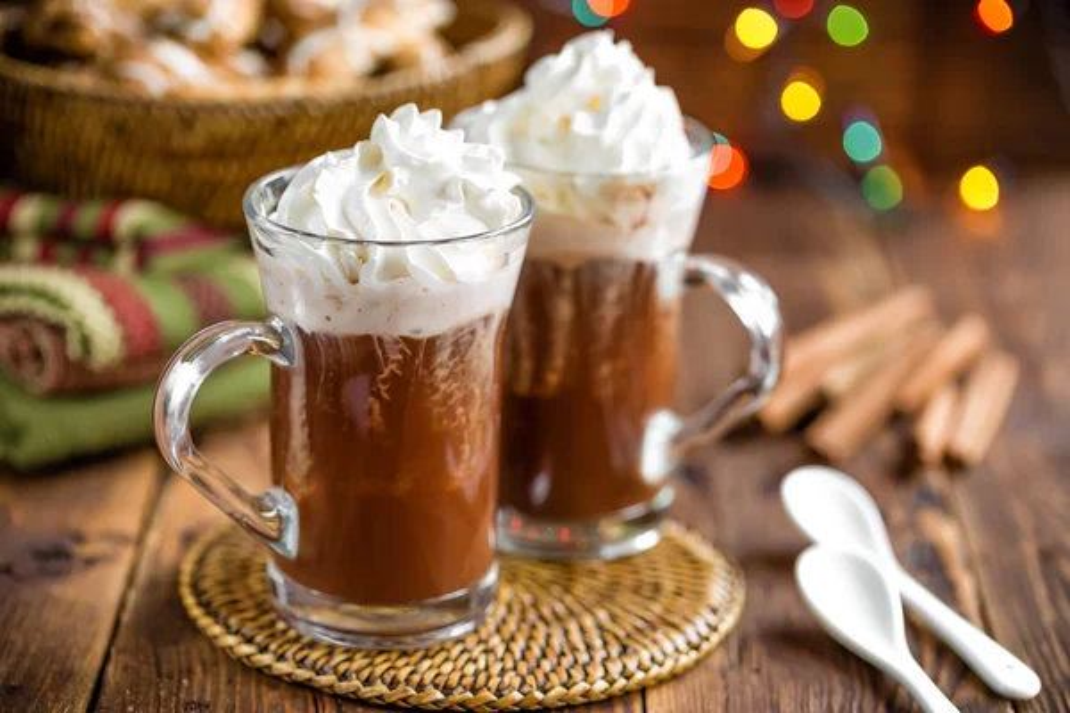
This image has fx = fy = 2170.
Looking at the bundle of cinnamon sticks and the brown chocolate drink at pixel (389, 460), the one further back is the bundle of cinnamon sticks.
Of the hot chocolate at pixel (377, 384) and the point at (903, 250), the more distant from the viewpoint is the point at (903, 250).
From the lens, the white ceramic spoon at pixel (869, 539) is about 703 millimetres away.
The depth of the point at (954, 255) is 1057 millimetres.
